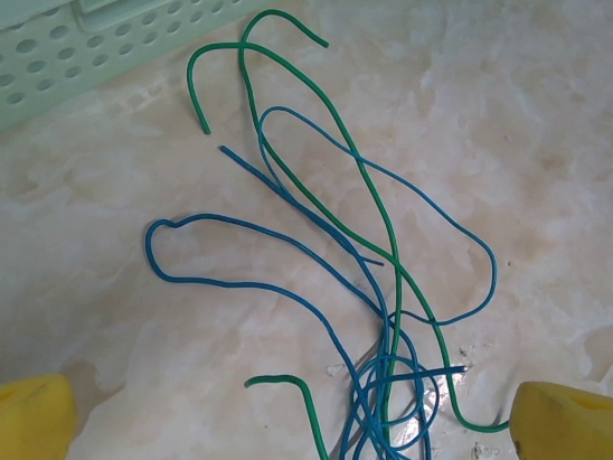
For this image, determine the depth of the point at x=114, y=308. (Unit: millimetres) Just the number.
212
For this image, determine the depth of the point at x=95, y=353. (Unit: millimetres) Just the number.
204
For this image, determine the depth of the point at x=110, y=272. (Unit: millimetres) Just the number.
216
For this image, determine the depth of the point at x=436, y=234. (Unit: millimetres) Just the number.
273
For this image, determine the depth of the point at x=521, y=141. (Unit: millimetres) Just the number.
313
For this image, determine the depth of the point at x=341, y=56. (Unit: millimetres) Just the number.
293
